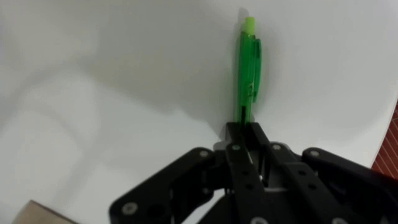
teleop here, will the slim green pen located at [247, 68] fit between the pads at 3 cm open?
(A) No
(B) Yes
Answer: (B) Yes
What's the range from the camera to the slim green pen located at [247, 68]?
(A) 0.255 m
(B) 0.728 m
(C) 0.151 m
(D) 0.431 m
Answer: (C) 0.151 m
